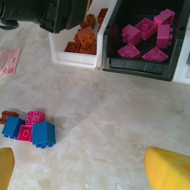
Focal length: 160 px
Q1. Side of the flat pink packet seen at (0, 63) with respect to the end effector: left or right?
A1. My answer: left.

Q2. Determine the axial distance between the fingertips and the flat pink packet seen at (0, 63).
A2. 14.8 inches ahead.

